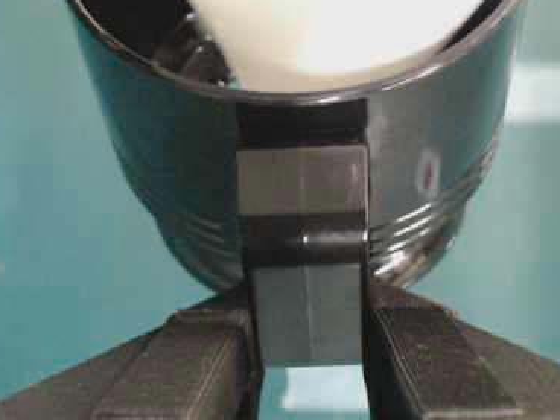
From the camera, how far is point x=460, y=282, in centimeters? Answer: 26.8 centimeters
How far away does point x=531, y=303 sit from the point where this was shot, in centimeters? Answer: 26.3 centimeters
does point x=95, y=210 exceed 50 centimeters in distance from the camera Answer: no
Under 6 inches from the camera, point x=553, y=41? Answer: no
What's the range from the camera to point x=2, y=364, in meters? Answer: 0.275 meters
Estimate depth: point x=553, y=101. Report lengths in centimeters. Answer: 28.7 centimeters
